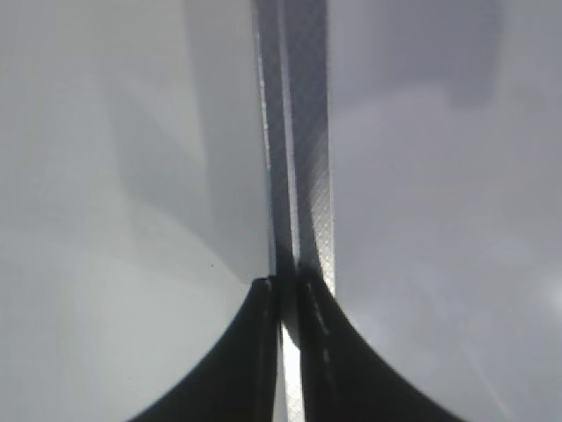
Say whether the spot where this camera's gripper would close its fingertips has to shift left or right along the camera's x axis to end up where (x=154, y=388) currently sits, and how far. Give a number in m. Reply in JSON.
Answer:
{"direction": "left", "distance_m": 0.041}

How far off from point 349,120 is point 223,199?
0.038 metres

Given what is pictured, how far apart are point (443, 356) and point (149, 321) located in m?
0.088

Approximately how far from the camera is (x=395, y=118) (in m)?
0.104

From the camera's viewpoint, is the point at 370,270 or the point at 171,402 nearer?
the point at 171,402

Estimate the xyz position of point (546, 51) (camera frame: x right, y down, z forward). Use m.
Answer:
(0.061, -0.034, 0.101)

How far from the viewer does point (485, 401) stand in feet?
0.460

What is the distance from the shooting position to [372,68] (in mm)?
100

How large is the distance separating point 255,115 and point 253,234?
32 millimetres

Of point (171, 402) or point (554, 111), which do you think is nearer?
point (171, 402)

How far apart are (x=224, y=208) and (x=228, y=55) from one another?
0.038 meters

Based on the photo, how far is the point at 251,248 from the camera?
11.8 centimetres

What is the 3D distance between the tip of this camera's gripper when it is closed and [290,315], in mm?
4

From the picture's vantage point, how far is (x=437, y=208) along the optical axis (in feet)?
0.378

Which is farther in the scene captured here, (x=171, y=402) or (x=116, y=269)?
(x=116, y=269)

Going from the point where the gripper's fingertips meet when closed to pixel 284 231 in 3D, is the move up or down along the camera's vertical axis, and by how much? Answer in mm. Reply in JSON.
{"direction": "up", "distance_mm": 26}

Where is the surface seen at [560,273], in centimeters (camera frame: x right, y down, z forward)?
(8.0, 2.2, 12.5)

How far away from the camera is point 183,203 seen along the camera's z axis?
0.112 meters

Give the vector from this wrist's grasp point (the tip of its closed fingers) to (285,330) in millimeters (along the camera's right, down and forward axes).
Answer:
(-1, 2, 3)

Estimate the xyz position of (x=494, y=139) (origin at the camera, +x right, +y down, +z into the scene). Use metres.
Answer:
(0.053, -0.014, 0.109)

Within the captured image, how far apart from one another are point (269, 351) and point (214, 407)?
21 mm

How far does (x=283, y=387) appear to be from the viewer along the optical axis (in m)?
0.133

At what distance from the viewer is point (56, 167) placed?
0.348 ft

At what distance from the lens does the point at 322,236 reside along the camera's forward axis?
0.114m

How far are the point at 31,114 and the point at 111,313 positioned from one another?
57 mm
